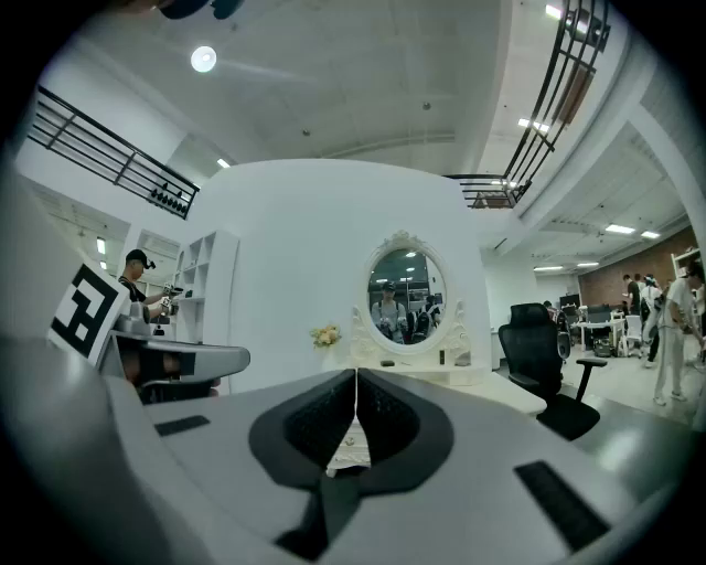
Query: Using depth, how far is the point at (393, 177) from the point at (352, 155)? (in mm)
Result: 4184 millimeters
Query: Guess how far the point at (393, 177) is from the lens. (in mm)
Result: 1119 millimeters
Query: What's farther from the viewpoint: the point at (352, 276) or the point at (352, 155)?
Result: the point at (352, 155)
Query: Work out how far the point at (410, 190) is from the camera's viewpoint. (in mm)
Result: 1050 millimeters
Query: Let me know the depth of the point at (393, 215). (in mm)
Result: 1034 millimeters
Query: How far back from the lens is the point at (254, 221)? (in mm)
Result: 1453 millimeters
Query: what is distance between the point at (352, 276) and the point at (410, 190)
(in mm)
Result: 738 millimeters
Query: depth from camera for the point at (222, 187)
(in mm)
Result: 1915 millimeters
